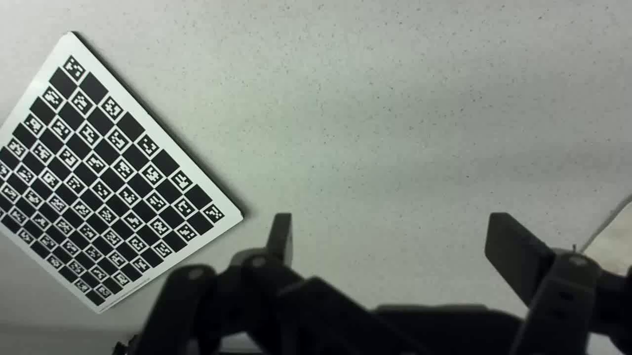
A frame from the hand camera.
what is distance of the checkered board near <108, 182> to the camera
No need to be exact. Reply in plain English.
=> It's roughly 51 centimetres from the lens.
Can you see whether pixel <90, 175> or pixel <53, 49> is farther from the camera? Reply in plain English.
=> The more distant is pixel <90, 175>.
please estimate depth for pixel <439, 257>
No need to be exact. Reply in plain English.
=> Roughly 49 centimetres from the viewpoint.
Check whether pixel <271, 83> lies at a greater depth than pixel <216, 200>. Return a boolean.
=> False
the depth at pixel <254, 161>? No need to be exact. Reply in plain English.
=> Its depth is about 47 centimetres.
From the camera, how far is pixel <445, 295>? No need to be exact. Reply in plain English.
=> Pixel <445, 295> sits about 52 centimetres away.
